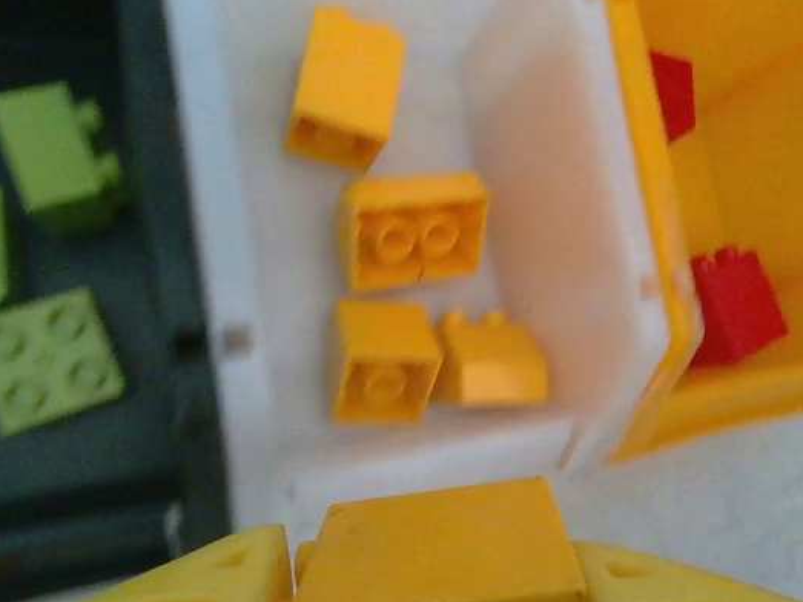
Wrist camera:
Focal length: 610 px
1. The yellow lego at (343, 111): how wide? A rough figure will do. Tell me briefly.
The yellow lego at (343, 111) is roughly 3 cm across.
2. What would a ruler say the yellow lego at (343, 111) is, lengthwise? A rough figure will do. Use a full sentence.
Measured along its longest side, the yellow lego at (343, 111) is about 5 cm.
3. which of the yellow cube at (439, 598) and the yellow lego at (343, 111) does the camera see from farther away
Use a full sentence.
Out of the yellow cube at (439, 598) and the yellow lego at (343, 111), the one further from the camera is the yellow lego.
